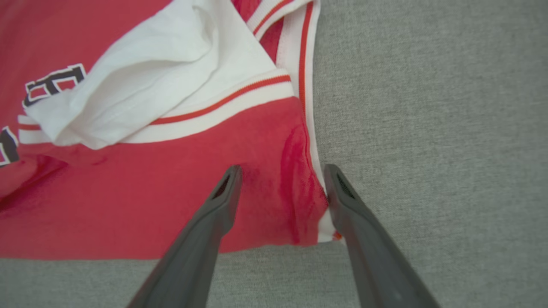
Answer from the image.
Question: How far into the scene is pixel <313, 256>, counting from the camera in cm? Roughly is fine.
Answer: 12 centimeters.

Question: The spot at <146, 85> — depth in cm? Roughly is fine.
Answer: 12 centimeters.

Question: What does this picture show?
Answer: Two dark gripper fingers are at the edge of a red and white piece of clothing, partly folded over on a grey surface.

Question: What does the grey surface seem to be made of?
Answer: Woven fabric

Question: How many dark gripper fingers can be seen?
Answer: Two

